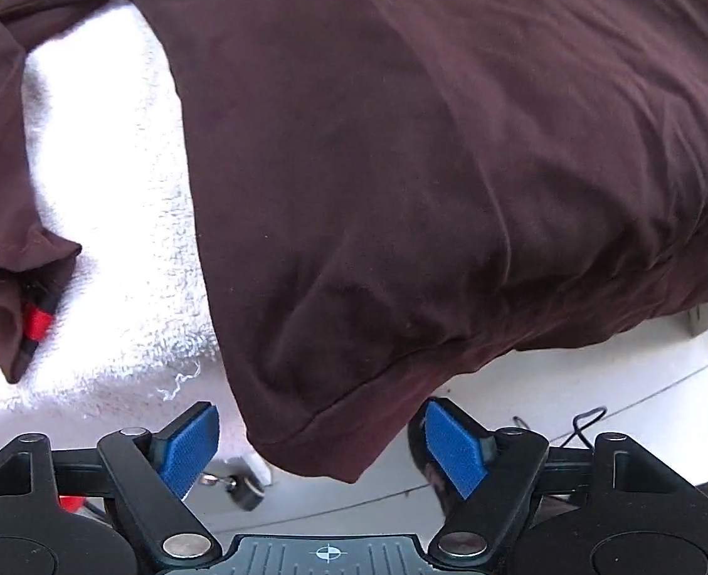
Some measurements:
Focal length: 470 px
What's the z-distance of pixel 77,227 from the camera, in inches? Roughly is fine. 6 in.
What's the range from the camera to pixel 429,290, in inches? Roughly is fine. 5 in.
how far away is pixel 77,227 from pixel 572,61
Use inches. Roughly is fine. 7 in.
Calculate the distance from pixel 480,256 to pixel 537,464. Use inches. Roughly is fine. 2 in.
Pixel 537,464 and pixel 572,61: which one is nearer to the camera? Pixel 537,464.
